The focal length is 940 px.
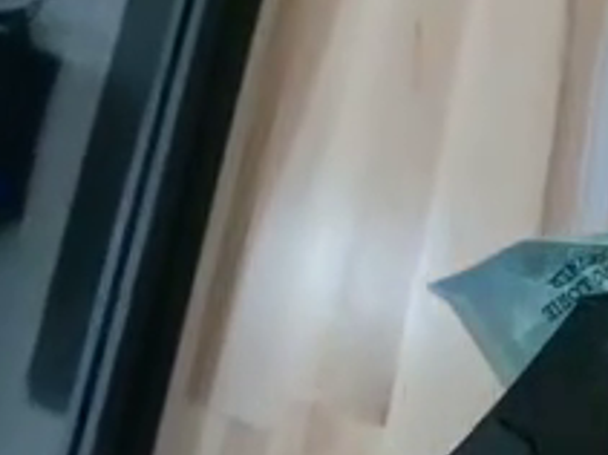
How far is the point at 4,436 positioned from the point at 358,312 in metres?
2.237

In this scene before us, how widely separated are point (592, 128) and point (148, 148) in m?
0.160

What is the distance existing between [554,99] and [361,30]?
0.080m

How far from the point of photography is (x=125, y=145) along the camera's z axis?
220.3cm

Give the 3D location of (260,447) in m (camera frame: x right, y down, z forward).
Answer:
(-0.010, 0.059, 0.267)

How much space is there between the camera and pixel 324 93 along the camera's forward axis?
0.281 metres

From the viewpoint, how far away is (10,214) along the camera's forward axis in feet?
8.271

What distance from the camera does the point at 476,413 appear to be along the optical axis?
21.0 cm

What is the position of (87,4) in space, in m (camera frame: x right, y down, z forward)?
(-0.520, -0.563, 2.518)

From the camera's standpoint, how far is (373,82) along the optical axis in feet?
0.867

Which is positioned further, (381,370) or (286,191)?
(286,191)

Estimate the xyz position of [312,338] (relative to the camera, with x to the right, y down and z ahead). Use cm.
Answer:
(0.4, 3.0, 26.0)

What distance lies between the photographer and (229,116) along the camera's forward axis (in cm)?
31.3

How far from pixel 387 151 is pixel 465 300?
0.148 meters

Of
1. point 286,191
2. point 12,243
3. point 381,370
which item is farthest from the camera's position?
point 12,243

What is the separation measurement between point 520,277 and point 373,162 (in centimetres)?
15.6

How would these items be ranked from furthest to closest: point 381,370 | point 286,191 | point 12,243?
point 12,243 > point 286,191 > point 381,370

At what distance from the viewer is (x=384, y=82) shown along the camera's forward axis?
0.855ft

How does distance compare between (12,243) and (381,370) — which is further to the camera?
(12,243)

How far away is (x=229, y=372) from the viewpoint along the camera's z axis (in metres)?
0.286

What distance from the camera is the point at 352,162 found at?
26.3cm

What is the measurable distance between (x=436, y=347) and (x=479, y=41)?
78 mm
